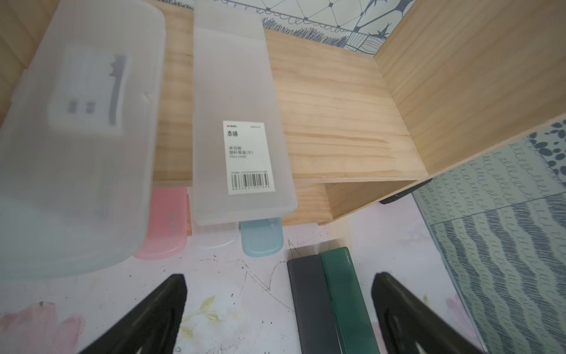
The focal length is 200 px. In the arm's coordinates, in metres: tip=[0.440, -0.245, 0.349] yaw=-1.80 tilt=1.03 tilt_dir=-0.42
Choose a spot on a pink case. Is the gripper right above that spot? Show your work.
Pink case: pixel (166, 239)
Spot straight below the gripper: (226, 293)
Error right in the image ≈ -0.104 m
Error up in the image ≈ 0.066 m
Image right, in the arm's axes = (cos(yaw), sin(yaw)) = (cos(-1.80), sin(-1.80)) = (-0.227, -0.974)
Image up, in the arm's axes = (-sin(yaw), cos(yaw)) = (0.974, -0.227)
Move = error right × image right + error up × image up = -0.104 × (-0.227, -0.974) + 0.066 × (0.974, -0.227) = (0.088, 0.086) m
Target = tip + move = (0.440, -0.245) + (0.088, 0.086) = (0.528, -0.159) m
Distance to move = √(0.088² + 0.086²) = 0.123 m
Lined up (within 0.02 m)? 0.123 ≥ 0.02, so no
